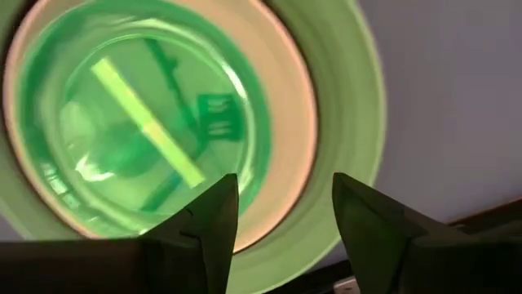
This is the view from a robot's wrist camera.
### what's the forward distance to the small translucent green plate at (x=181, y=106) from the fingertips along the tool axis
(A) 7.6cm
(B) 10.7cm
A

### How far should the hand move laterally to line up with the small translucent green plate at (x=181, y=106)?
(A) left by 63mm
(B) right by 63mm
A

